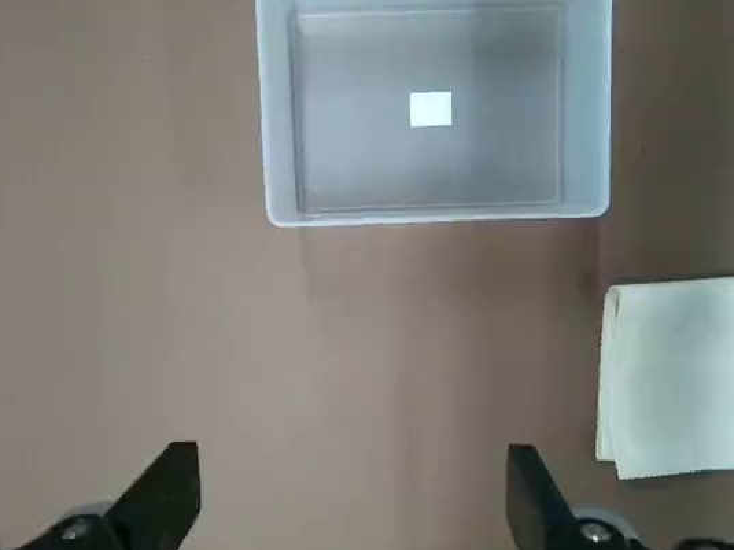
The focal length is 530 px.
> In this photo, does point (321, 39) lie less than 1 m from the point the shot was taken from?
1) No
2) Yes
2
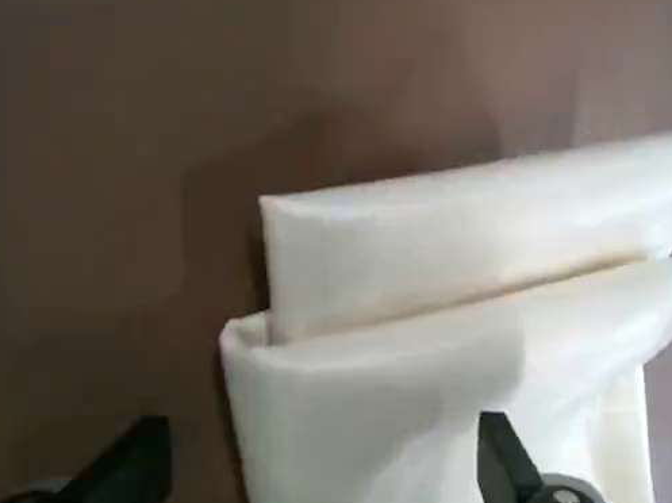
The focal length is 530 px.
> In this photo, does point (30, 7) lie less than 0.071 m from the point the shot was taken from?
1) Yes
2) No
2
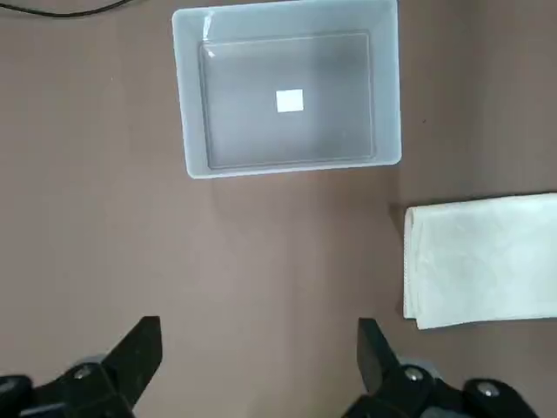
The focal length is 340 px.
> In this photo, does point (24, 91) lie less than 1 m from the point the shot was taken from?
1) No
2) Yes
2
